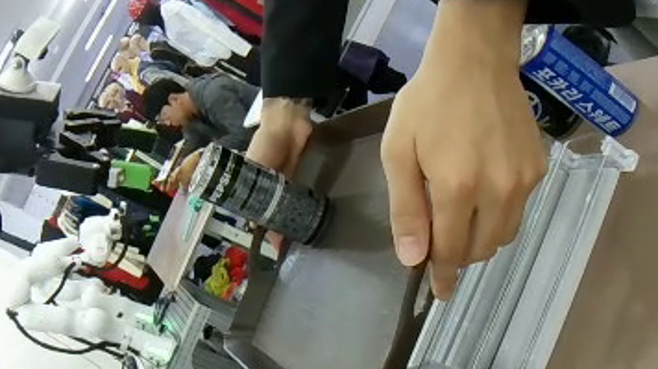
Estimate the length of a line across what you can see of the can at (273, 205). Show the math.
True size ~ 14.1 cm
Endpoints: (198, 167), (321, 229)
Size in the image = sqrt((321 - 198)**2 + (229 - 167)**2) = 138 px
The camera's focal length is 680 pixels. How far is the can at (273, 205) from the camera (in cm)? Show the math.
Distance = focal length * true size / size in the image = 680 * 14.1 / 138 = 69.5 cm
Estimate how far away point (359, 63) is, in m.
3.30
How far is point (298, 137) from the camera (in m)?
0.78
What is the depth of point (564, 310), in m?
0.59
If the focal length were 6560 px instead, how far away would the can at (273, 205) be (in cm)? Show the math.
Distance = focal length * true size / size in the image = 6560 * 14.1 / 138 = 670.3 cm
